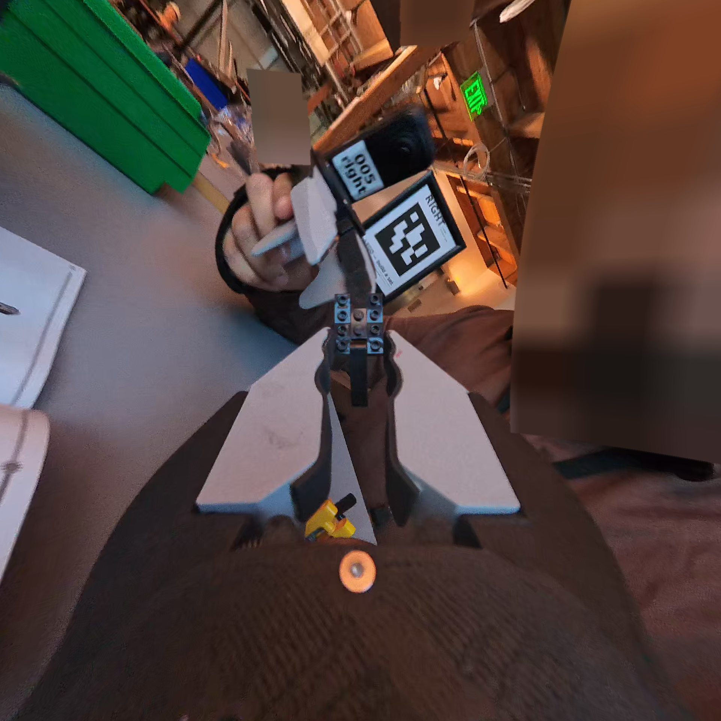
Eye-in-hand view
> How big is the depth gap between the grey table near column 136, row 312 and the spot at column 44, row 370 in inches? No need to be exact. Say it as you would aloud.
Three inches.
> How big is the depth gap between the green bin near column 97, row 90 and the small black studded lego assembly near column 358, row 318 in inches? No need to be exact. Say it as you would aloud.
Five inches.
> How big is the depth gap between the spot at column 486, row 65 and the spot at column 712, row 573 in inches? No need to be exact. Say it as you would aloud.
One hundred fifteen inches.
> Which sits closer to the camera, the spot at column 490, row 444 or the spot at column 404, row 360, in this frame?
The spot at column 490, row 444.
> What's the z-distance of the spot at column 388, row 379 from the camera in inches? No need to be exact. Say it as you would aloud.
Four inches.
> Say the depth of the spot at column 354, row 12. Use inches. No need to be exact. Say it as you would aloud.
One hundred eighty-six inches.
> How distant is the grey table near column 136, row 312 from the small black studded lego assembly near column 358, row 318 in inches? No need to be exact. Say it as you would aloud.
Seven inches.
